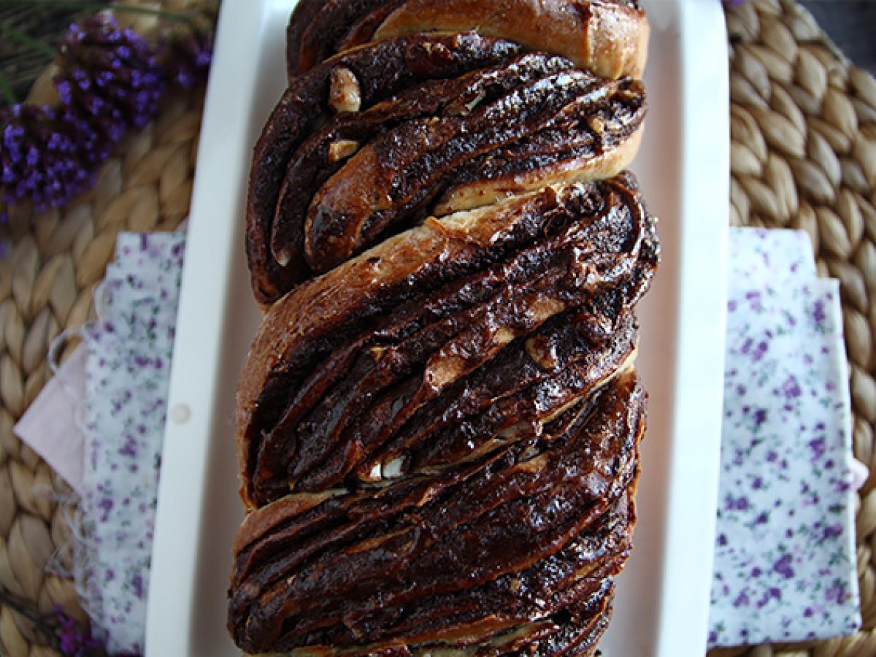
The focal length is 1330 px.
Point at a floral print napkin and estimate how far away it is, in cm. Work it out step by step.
Location: (783, 452)
Edge pixels: (780, 232), (787, 639)
Apparent size = √((787 - 780)² + (639 - 232)²) = 407 px
Real size ≈ 13.5 cm
Depth = focal length × real size / apparent size = 1330 × 13.5 / 407 = 44.1 cm
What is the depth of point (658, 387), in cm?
39.3
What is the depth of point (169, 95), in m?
0.46
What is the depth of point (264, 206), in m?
0.37
